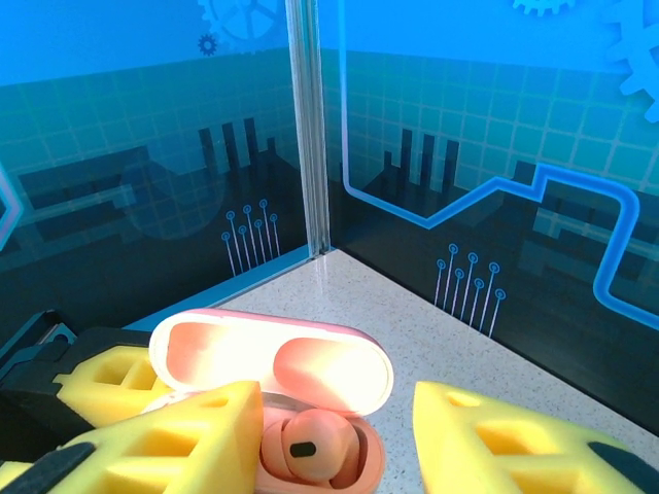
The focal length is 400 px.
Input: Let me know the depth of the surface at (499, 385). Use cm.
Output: 57.2 centimetres.
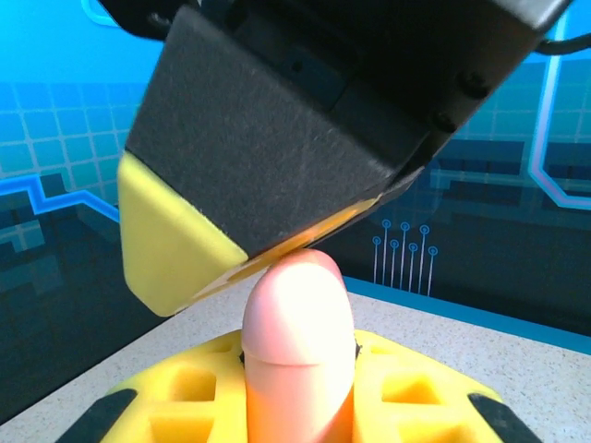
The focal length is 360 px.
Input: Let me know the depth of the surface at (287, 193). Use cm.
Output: 6.6 centimetres.
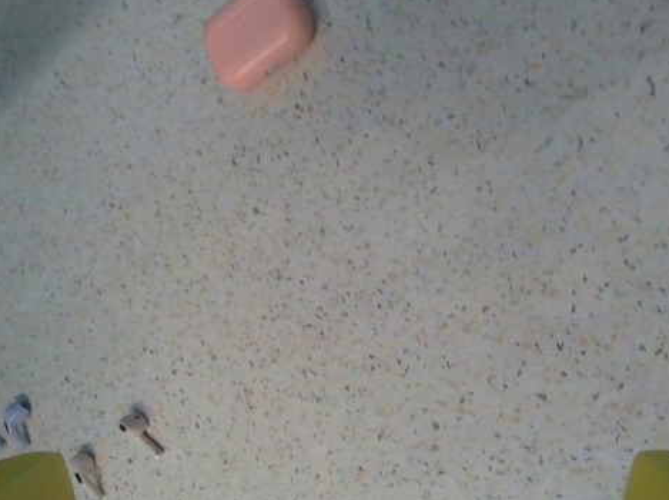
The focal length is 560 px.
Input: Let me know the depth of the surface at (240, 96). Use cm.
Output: 31.1 centimetres.
